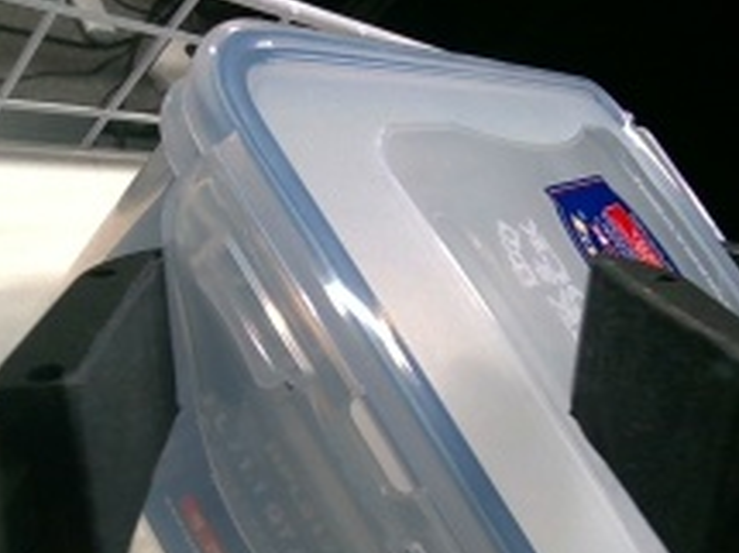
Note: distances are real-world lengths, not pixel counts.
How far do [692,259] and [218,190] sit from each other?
192mm

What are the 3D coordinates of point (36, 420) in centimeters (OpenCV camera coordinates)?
(-3.2, 1.4, 6.8)

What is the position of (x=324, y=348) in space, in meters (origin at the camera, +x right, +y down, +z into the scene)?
(-0.006, 0.010, 0.100)

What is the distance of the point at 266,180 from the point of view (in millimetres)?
105

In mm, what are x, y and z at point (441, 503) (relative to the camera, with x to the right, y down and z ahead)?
(10, 30, 98)

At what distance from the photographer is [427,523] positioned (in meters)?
0.10

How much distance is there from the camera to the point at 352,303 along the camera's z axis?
3.96 inches

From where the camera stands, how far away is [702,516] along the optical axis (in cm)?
7.8

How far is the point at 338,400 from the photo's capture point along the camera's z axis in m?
0.10

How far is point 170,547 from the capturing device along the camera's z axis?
127 millimetres

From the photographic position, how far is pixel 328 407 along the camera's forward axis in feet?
0.33

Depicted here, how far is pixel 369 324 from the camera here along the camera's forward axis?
10.0cm

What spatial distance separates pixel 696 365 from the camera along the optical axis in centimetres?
8.0
